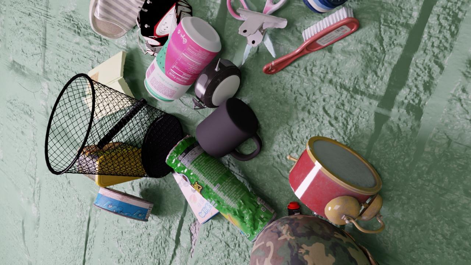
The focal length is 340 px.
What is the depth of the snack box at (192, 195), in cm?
70.7
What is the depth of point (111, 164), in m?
0.764
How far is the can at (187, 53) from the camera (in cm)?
66.0
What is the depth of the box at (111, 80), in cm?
84.1
